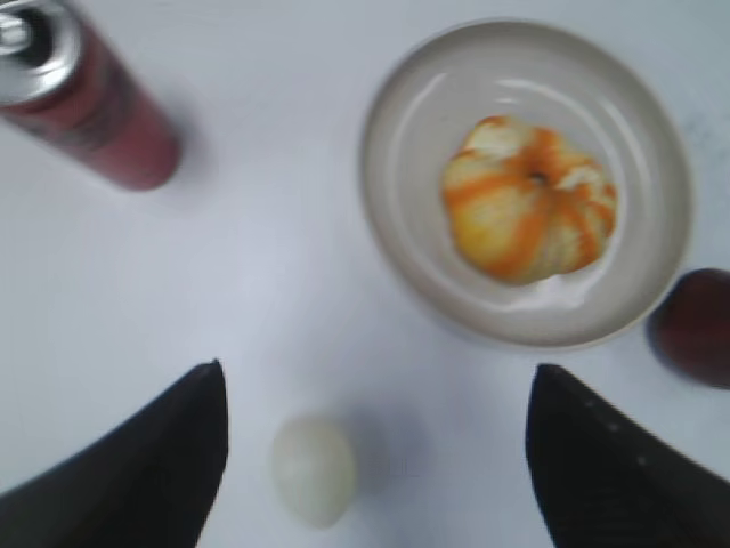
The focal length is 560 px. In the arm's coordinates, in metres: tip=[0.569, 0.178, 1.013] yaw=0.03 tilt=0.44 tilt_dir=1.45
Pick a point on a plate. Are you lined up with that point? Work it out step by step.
Plate: pixel (394, 171)
Going straight down, the gripper lands at: (347, 340)
Offset right in the image ~ 0.028 m
Offset up in the image ~ 0.104 m
Image right, in the arm's axes = (cos(yaw), sin(yaw)) = (cos(0.03), sin(0.03)) = (1.000, 0.030)
Image up, in the arm's axes = (-sin(yaw), cos(yaw)) = (-0.030, 1.000)
Move = offset right * image right + offset up * image up = 0.028 * (1.000, 0.030) + 0.104 * (-0.030, 1.000) = (0.025, 0.105) m
Goal = tip + move = (0.569, 0.178) + (0.025, 0.105) = (0.594, 0.283) m
Length of the move = sqrt(0.025**2 + 0.105**2) = 0.108 m
Lined up (within 0.02 m)? 0.108 >= 0.02, so no
